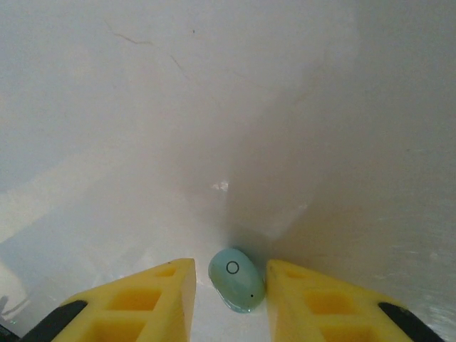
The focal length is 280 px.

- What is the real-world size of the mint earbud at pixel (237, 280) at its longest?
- 2.2 cm
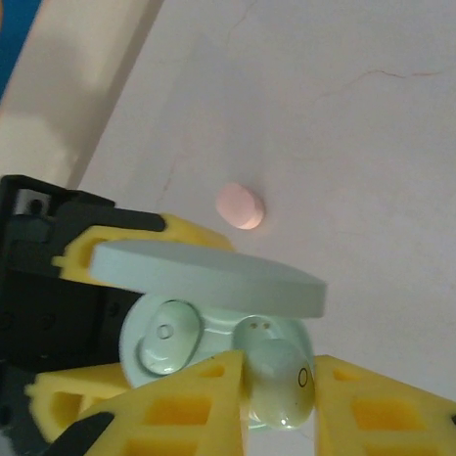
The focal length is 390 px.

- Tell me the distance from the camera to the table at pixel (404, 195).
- 34.8 cm
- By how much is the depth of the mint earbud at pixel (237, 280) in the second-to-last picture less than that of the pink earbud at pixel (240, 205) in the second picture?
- 32.4 cm
